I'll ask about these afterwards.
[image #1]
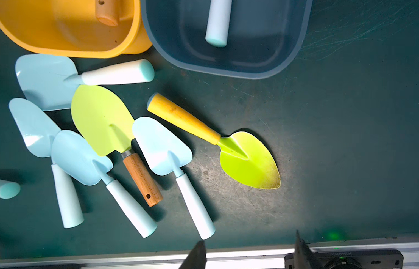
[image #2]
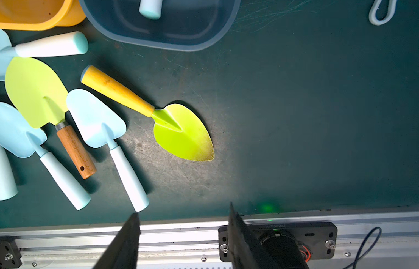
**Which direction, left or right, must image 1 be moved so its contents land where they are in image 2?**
left

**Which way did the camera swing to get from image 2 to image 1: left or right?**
left

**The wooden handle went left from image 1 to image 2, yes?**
yes

